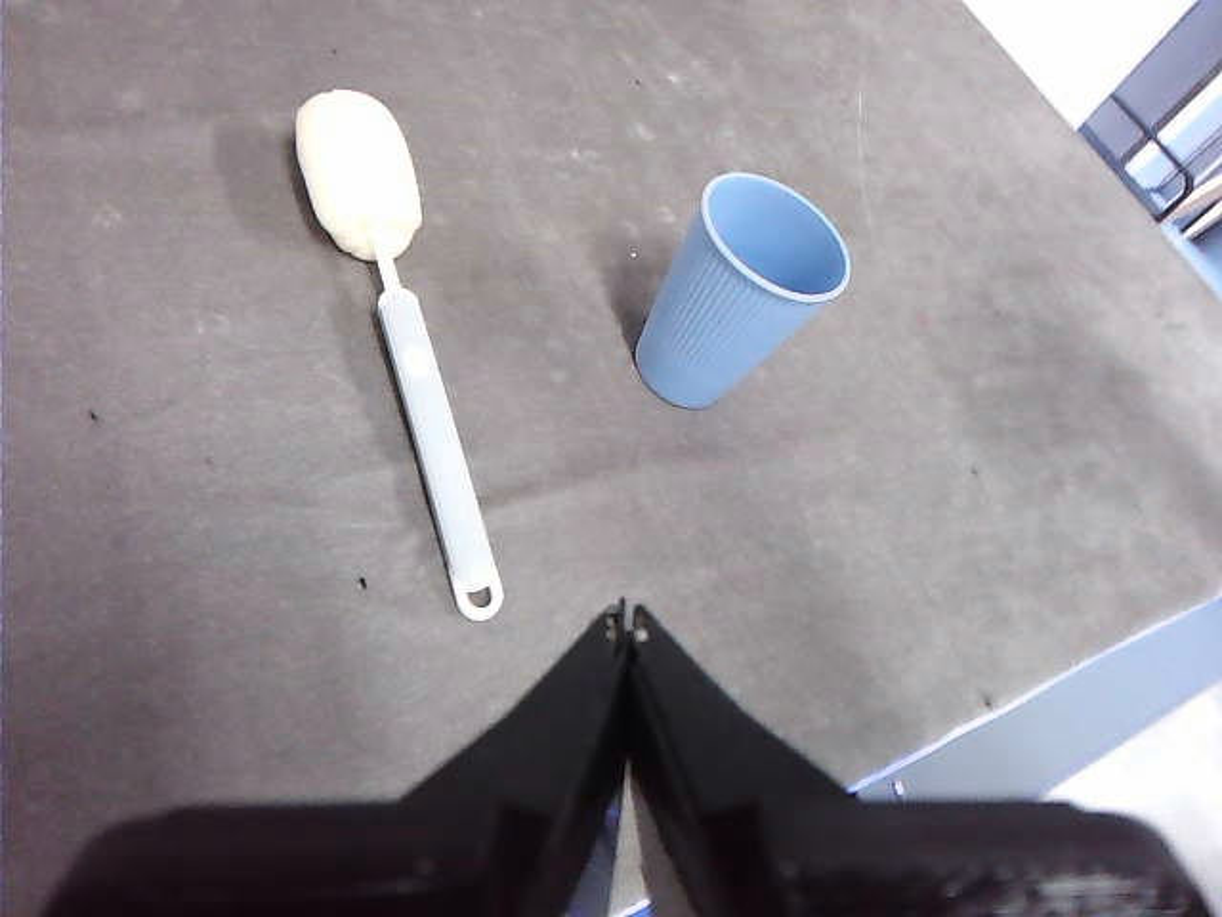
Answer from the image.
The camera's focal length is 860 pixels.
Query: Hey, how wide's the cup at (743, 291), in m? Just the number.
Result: 0.07
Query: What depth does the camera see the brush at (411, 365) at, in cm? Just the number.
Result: 40
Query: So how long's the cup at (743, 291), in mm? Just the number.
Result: 123
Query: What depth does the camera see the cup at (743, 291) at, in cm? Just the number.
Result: 40
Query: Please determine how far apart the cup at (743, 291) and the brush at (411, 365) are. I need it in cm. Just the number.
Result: 16
